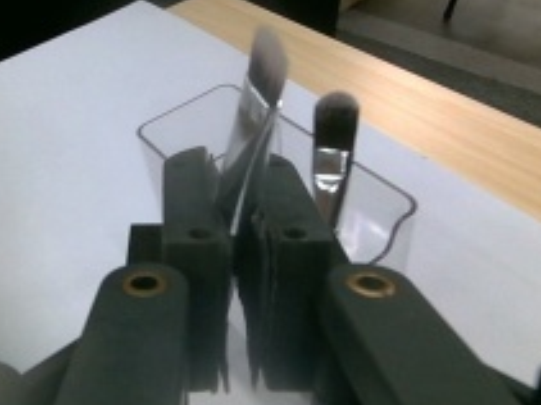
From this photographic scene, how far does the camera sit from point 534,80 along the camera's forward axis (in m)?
1.555

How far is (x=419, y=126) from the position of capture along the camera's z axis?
45.3cm

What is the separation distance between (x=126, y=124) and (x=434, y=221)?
0.245 metres

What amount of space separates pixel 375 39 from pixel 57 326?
5.341ft

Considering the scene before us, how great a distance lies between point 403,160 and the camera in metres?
0.393

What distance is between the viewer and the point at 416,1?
1914 millimetres

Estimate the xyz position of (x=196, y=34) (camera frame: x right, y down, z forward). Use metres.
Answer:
(-0.075, -0.169, 0.545)

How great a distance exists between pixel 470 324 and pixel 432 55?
1.503 metres

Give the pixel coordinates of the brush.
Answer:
(265, 98)

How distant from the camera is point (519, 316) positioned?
307 millimetres

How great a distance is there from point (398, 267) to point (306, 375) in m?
0.163

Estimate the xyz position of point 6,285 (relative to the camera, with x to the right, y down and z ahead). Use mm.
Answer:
(-167, 54, 333)

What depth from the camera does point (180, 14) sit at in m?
0.631

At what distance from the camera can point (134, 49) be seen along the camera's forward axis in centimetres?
53.5

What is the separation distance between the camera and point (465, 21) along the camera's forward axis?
1.798m

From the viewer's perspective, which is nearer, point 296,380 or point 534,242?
point 296,380

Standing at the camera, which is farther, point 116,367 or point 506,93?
point 506,93

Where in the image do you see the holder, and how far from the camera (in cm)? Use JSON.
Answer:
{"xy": [385, 214], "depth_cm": 24.0}

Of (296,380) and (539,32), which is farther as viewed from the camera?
(539,32)
